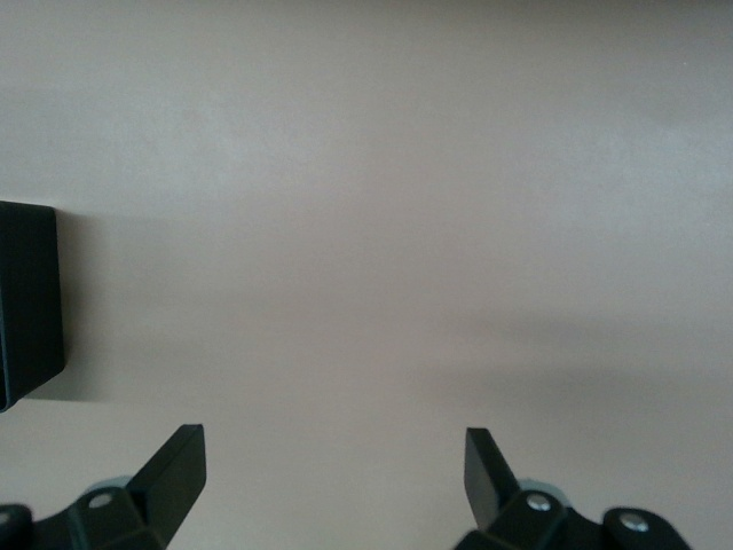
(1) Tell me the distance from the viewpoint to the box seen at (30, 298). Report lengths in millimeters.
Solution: 508 millimeters
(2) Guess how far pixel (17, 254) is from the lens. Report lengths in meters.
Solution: 0.483 meters
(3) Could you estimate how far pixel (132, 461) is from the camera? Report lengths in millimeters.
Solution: 601 millimeters
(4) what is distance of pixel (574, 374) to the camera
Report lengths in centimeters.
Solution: 56.5 centimeters
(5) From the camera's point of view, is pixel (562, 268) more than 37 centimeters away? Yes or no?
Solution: Yes
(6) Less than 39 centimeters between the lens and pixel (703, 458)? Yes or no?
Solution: No
